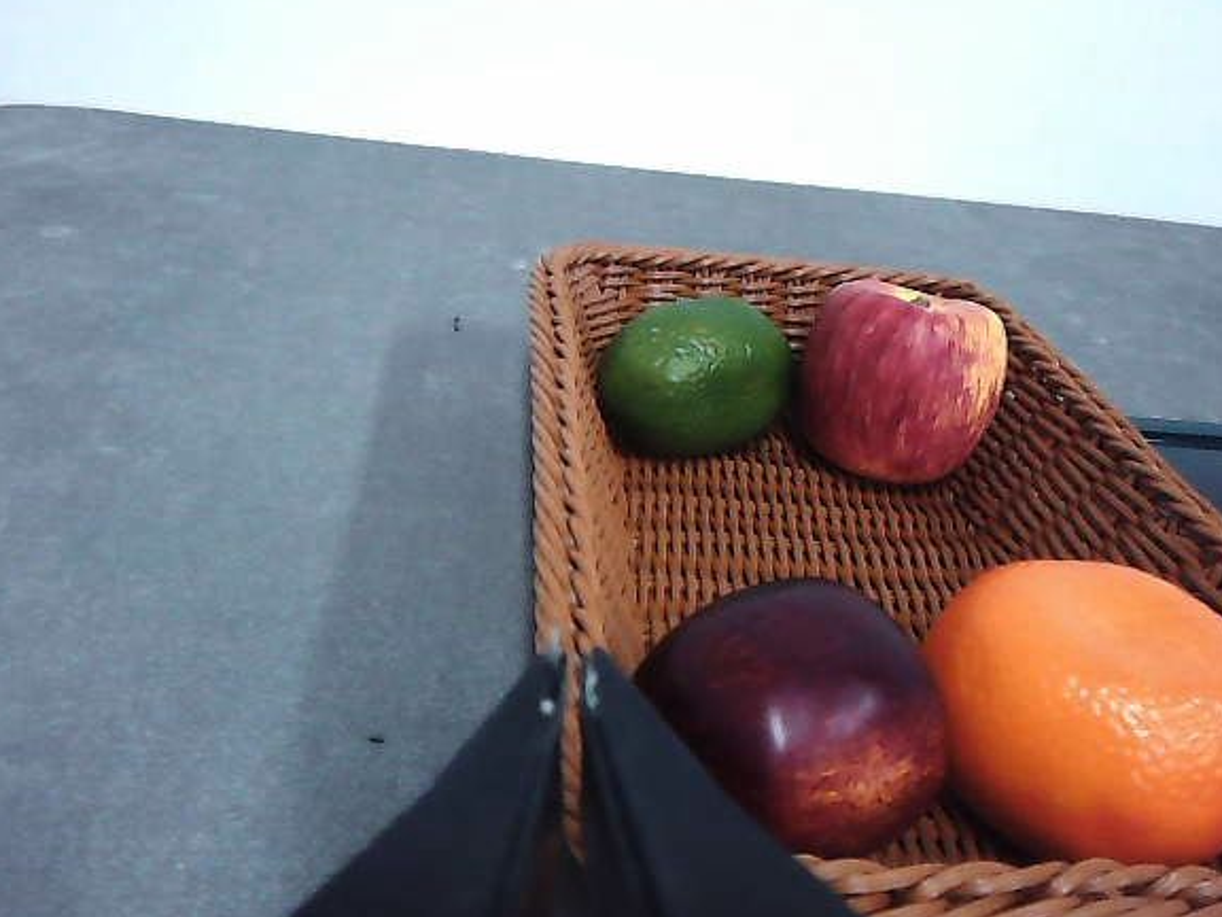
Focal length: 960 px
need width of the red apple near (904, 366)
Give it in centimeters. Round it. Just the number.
7
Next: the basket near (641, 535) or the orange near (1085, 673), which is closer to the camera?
orange
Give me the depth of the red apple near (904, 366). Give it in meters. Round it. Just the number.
0.33
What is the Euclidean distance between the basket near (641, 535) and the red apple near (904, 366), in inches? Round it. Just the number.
4
